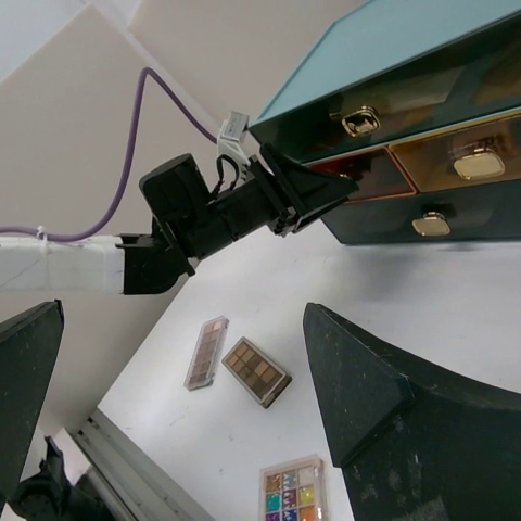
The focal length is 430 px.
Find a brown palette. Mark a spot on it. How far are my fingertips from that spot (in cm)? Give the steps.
Where the fingertips would meet: at (180, 312), depth ≈ 14.9 cm
Brown palette: at (256, 371), depth ≈ 57.4 cm
Ahead = object depth - fingertip depth = 57.4 - 14.9 = 42.5 cm
Right of the fingertips ≈ 8.6 cm
Down from the fingertips ≈ 13.5 cm
Straight-line distance = √(ahead² + right² + down²) = √(42.5² + 8.6² + 13.5²) = 45.4 cm
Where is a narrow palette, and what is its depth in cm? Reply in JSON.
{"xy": [206, 352], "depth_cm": 69.2}
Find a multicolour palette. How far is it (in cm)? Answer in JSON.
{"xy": [293, 492], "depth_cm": 41.8}
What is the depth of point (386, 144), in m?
0.432
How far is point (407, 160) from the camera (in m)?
0.433
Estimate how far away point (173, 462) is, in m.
0.576
